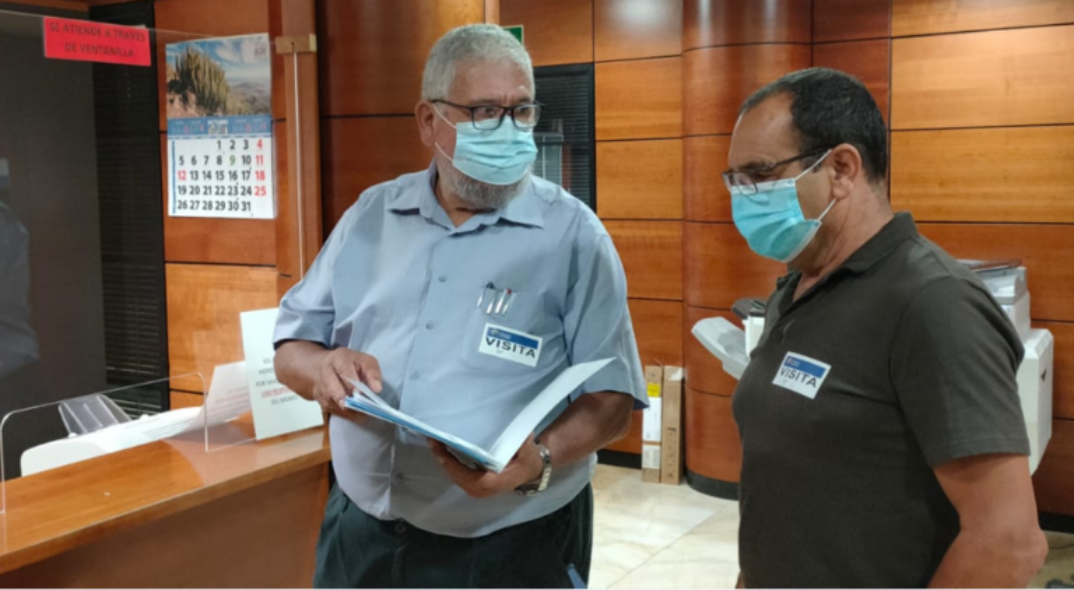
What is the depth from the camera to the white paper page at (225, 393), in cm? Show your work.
Edges: (228, 363), (228, 421)
Real size parallel to the image plane ≈ 16.4 cm
Apparent size = 421 − 363 = 58 px
Focal length ≈ 970 px
Depth = focal length × real size ÷ apparent size = 970 × 16.4 ÷ 58 = 274.3 cm
